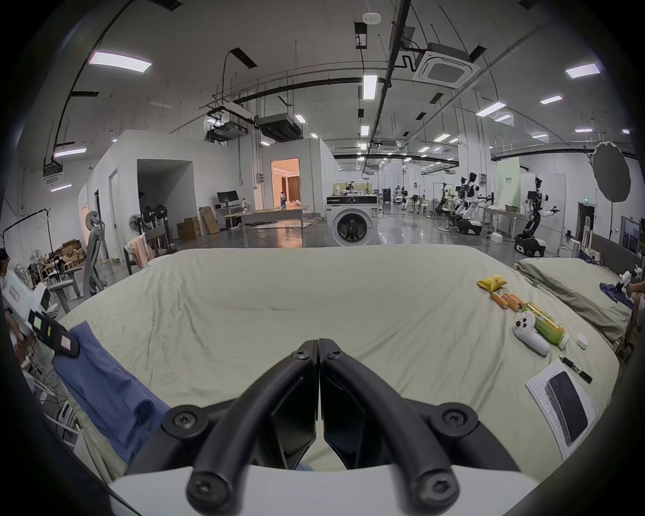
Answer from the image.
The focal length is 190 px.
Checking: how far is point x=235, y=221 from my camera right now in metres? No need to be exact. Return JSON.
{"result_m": 6.0}

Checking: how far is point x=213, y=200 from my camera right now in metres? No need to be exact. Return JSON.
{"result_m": 5.4}

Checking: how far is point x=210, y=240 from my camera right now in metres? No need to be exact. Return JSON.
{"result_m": 4.5}

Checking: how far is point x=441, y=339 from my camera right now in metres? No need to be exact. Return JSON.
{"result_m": 0.3}

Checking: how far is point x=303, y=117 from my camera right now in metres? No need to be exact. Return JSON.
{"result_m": 7.2}

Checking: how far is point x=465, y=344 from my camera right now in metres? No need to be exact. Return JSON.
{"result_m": 0.3}

